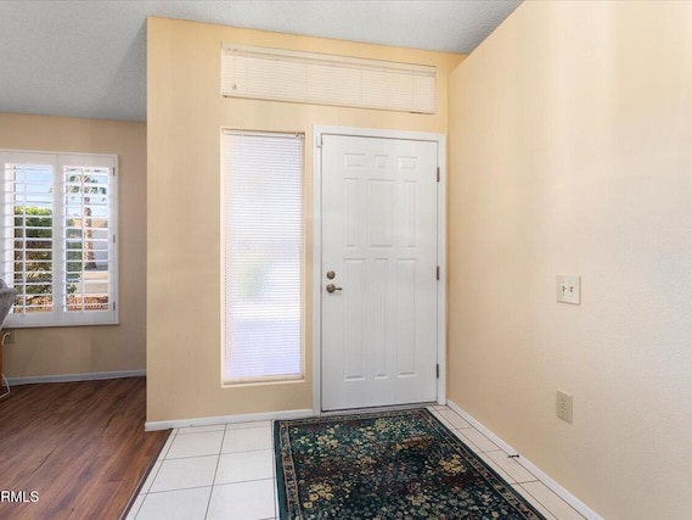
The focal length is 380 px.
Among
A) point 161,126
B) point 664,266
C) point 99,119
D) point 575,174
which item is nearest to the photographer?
point 664,266

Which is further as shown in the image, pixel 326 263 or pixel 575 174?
pixel 326 263

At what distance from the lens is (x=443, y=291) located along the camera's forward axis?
9.35 feet

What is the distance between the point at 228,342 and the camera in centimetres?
259

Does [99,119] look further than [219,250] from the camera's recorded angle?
Yes

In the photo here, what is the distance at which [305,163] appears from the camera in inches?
104

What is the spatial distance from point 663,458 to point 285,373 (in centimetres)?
204

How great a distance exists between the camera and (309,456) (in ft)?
6.96

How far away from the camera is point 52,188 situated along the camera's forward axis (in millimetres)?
3531

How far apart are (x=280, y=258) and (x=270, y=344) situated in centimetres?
60

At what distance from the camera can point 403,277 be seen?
2.78 meters

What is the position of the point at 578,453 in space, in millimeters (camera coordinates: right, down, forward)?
(1041, 867, 1711)

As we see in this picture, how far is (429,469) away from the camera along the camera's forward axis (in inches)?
78.4

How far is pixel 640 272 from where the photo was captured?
1.43 m

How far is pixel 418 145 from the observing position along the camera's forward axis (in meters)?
2.79

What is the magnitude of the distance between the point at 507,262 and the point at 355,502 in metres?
1.48

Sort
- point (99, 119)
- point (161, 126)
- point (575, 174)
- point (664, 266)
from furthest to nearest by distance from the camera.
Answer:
point (99, 119)
point (161, 126)
point (575, 174)
point (664, 266)

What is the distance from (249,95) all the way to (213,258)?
112 cm

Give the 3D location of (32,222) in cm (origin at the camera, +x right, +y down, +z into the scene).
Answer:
(-292, -35, 349)

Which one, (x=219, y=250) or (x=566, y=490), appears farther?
(x=219, y=250)

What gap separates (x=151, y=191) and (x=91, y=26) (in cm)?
109

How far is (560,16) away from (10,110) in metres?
4.43

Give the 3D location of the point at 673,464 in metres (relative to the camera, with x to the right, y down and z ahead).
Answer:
(1.13, 0.71, 1.33)
